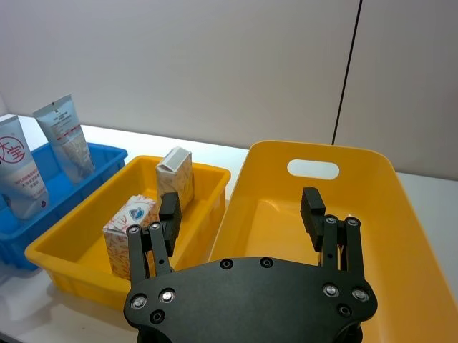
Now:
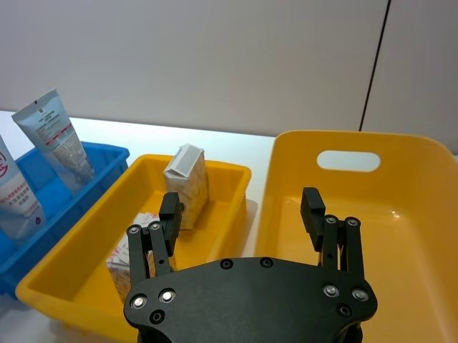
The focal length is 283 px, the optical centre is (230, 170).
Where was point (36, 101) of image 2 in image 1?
[53, 103]
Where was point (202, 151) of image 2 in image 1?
[190, 153]
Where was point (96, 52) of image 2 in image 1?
[105, 67]
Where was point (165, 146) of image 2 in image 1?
[156, 151]
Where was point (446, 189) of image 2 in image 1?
[387, 194]
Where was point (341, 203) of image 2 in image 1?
hidden
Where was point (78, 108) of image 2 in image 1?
[83, 115]
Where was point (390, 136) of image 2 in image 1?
[346, 149]
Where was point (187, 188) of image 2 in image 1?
[174, 181]
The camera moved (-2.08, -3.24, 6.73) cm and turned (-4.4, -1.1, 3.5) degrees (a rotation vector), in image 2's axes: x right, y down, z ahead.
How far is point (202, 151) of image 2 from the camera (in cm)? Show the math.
Same point in image 1: (190, 153)
Lens distortion: small
Without the rotation = (190, 153) rotated by (4.4, 1.1, -3.5) degrees = (194, 133)
Shift in y = 133 - 151 = -18 px
Pixels from centre = 133 - 170 = -37 px
Depth = (focal length · move down - pixels from centre · move ahead) / shift = (283 · (-3.24) - (-37) · 6.73) / (-18) = (-916.92 - (-249.01)) / (-18) = -667.91 / (-18) = 37.1 cm
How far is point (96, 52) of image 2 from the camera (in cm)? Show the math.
Same point in image 1: (105, 67)
Lens distortion: small
Without the rotation = (105, 67) rotated by (4.4, 1.1, -3.5) degrees = (101, 51)
Shift in x = 101 - 96 = 5 px, too small to triangulate
Depth by eye ≈ 61.1 cm
